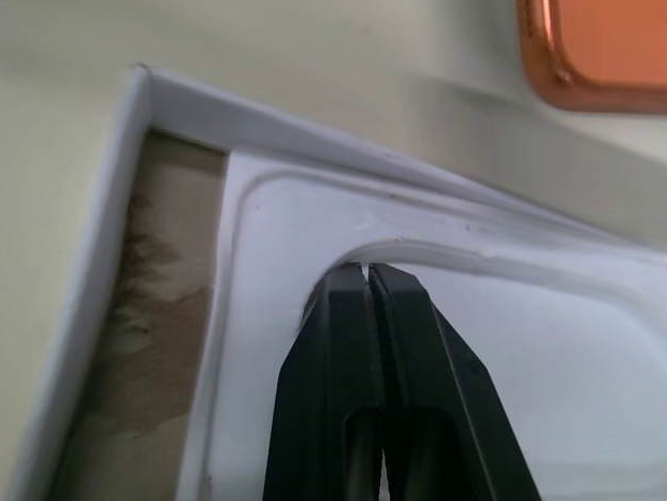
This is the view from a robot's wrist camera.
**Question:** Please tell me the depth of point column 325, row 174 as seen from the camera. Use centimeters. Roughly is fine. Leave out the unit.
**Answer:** 10

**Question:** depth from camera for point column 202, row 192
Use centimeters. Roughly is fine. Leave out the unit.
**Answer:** 9

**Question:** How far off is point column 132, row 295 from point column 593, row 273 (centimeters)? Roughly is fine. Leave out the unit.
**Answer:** 13

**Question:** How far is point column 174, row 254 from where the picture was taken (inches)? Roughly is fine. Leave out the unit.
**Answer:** 3

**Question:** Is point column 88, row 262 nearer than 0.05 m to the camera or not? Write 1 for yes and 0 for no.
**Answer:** 0

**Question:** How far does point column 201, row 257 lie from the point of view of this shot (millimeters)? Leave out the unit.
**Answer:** 89

